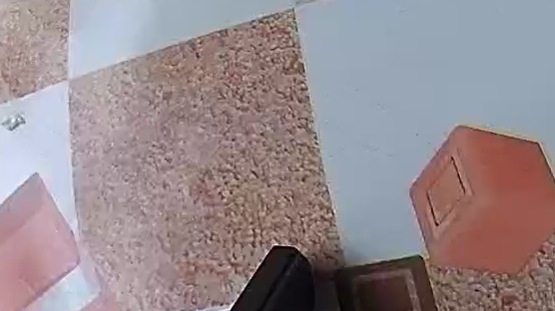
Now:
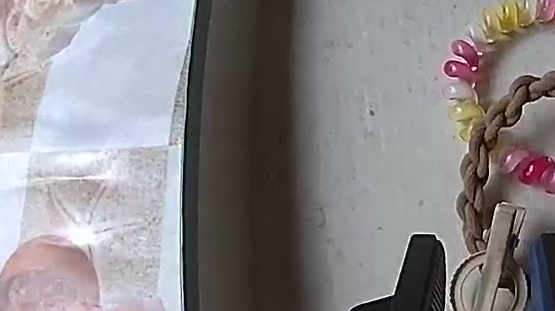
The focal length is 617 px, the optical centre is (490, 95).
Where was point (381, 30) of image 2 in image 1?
out of view
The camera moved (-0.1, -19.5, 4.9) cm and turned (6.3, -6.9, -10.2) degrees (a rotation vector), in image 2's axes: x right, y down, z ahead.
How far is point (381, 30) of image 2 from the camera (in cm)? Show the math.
Match in image 1: out of view, so can't triangulate
Depth by eye ≈ 19.1 cm
